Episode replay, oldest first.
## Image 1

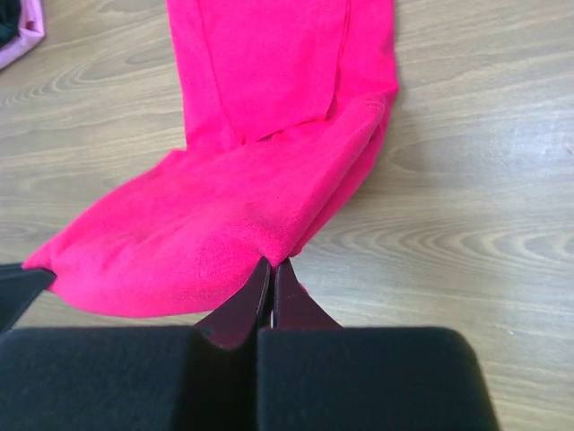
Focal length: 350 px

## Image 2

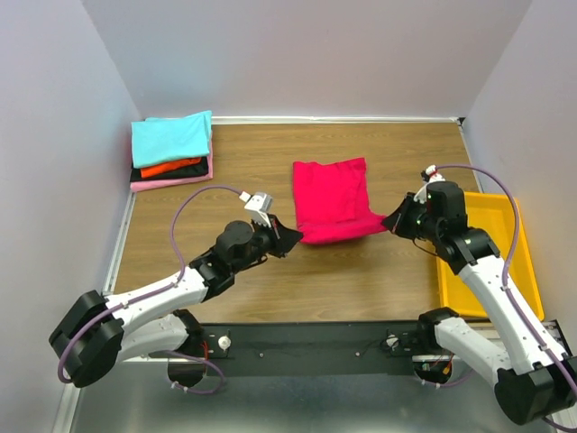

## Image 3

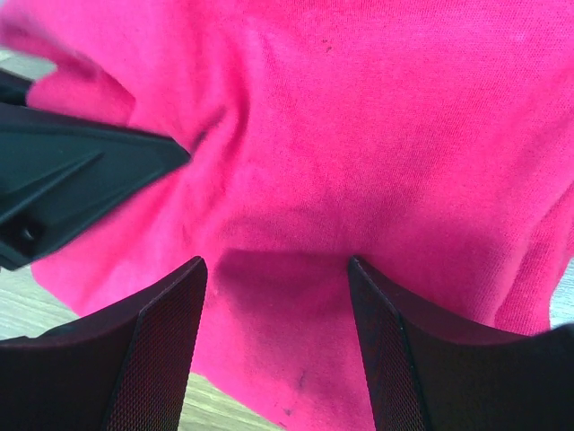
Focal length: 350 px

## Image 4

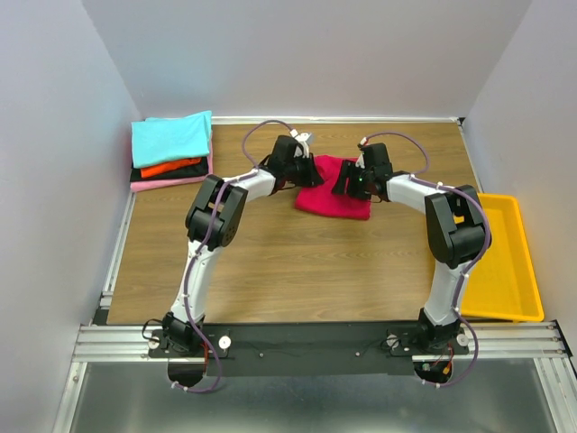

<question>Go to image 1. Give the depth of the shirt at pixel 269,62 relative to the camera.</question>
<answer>32.8 centimetres</answer>
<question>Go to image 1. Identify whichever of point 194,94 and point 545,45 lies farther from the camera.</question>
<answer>Point 194,94</answer>
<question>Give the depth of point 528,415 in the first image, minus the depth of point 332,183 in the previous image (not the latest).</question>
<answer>12.5 centimetres</answer>
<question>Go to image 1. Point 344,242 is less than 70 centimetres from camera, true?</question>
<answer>Yes</answer>
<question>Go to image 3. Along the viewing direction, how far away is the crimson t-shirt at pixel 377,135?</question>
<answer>12.4 centimetres</answer>
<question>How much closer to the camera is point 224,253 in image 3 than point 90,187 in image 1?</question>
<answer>32.5 centimetres</answer>
